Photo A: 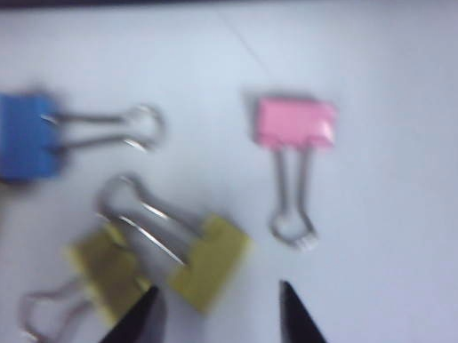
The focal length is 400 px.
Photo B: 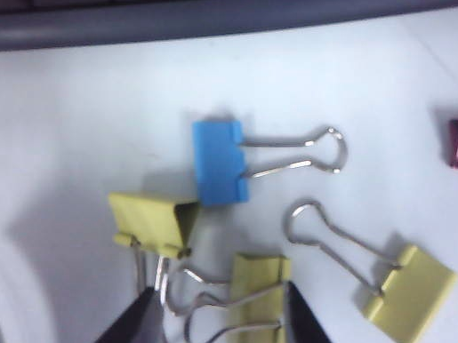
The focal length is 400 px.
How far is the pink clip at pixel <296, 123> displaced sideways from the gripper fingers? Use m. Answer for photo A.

right 0.020

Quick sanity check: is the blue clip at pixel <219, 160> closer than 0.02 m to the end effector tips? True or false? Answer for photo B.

false

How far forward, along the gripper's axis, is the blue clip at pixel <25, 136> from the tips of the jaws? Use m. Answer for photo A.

0.040

